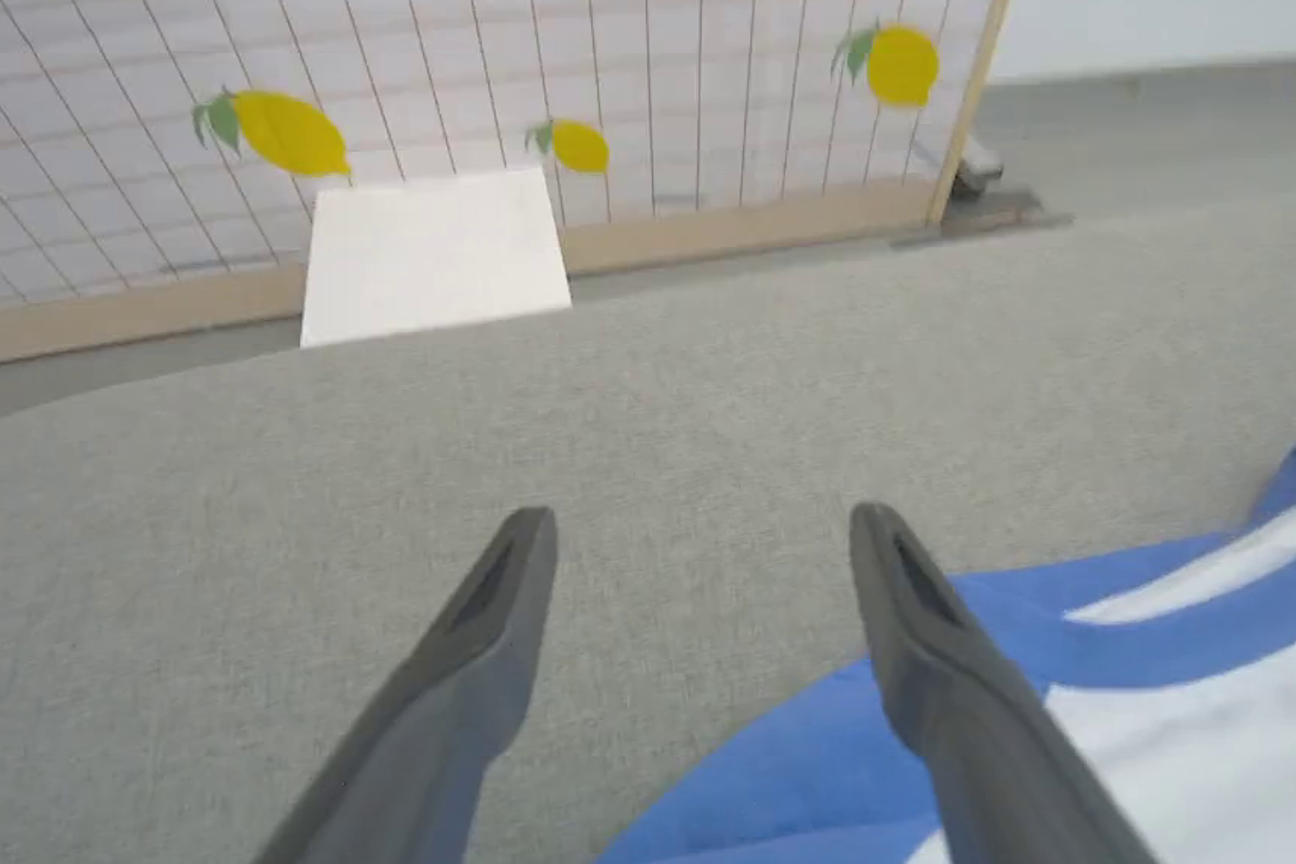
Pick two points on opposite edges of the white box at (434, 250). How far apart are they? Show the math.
Actual size ≈ 22.2 cm
Opposite edges: (307, 270), (556, 233)
Size in pixels = sqrt((556 - 307)^2 + (270 - 233)^2) = 252 px
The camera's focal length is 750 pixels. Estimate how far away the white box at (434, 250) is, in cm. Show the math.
Depth = focal length * actual size / size in pixels = 750 * 22.2 / 252 = 66.1 cm
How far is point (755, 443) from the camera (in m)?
0.26
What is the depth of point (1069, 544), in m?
0.23
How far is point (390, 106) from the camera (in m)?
0.67
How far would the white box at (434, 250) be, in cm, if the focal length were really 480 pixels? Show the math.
Depth = focal length * actual size / size in pixels = 480 * 22.2 / 252 = 42.3 cm
